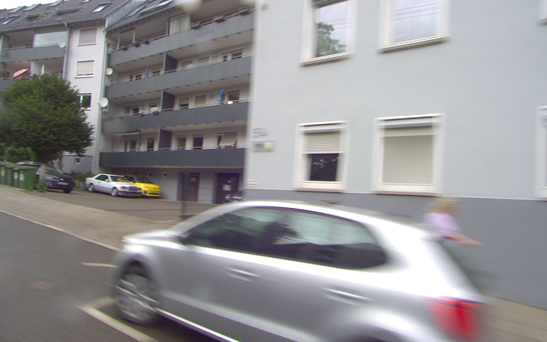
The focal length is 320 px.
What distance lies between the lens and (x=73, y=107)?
894 inches

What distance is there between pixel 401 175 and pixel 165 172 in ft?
62.7

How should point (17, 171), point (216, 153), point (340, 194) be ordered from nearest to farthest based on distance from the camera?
point (340, 194) → point (17, 171) → point (216, 153)

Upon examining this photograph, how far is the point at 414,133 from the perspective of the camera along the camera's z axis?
658 centimetres

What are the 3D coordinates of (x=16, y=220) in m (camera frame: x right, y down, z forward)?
(-6.64, 1.22, 8.24)

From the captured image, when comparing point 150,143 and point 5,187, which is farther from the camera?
point 150,143

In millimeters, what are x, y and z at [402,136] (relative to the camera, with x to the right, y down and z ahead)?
(2628, -674, 6693)

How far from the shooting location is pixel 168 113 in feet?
77.2

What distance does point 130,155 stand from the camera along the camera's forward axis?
25429 mm

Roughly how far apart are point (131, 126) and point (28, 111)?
6609 mm

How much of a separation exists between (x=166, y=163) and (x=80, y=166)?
9.61 metres

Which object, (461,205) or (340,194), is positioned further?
(340,194)

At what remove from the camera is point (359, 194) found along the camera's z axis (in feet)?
22.4

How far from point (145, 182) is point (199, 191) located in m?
5.02

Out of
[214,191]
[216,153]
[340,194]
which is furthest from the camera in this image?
[214,191]

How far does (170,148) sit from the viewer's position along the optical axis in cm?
2307

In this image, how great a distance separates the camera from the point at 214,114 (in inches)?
839

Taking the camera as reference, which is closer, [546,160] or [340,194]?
[546,160]

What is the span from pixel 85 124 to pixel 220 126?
9.62 m

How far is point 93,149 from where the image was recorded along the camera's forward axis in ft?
89.4

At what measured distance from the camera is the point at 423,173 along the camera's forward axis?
10.8 metres

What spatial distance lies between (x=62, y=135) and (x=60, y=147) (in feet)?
2.72

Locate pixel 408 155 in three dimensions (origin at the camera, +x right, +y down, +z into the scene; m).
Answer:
(4.58, -0.50, 11.15)
